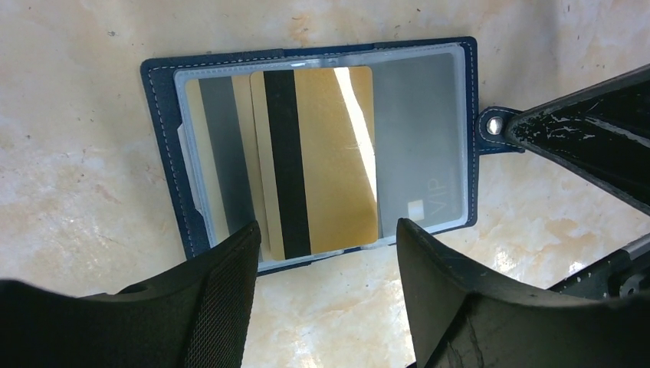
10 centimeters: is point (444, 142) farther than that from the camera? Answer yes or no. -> Yes
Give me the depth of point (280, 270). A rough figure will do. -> 17 centimeters
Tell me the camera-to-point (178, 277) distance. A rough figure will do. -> 8 centimeters
